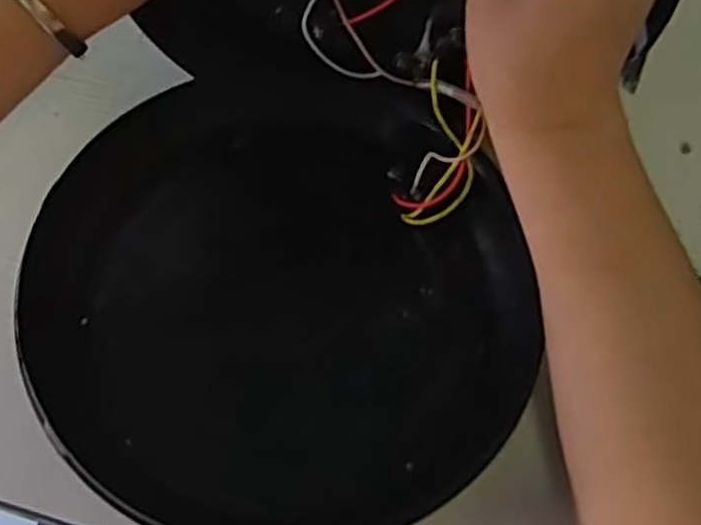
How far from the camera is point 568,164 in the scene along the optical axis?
11.93 inches

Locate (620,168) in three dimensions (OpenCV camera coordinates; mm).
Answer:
(107, -39, 312)

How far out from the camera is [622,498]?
0.311 meters

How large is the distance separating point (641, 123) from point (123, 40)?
0.340 m

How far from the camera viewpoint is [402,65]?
41.5cm

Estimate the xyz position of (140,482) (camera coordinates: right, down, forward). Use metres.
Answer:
(-0.103, 0.106, 0.370)

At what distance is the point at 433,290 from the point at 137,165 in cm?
17.6

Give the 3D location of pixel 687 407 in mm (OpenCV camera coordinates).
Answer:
(123, 52, 298)

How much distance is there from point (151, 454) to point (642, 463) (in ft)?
0.732

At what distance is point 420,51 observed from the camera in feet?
1.370

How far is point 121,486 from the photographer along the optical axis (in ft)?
1.198

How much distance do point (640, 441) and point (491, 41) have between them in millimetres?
164

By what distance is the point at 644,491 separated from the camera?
0.996ft

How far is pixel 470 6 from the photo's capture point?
306 millimetres

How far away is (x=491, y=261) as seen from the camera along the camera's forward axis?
0.412m

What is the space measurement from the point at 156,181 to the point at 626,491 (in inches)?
10.74

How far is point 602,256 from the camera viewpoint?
30.3 centimetres
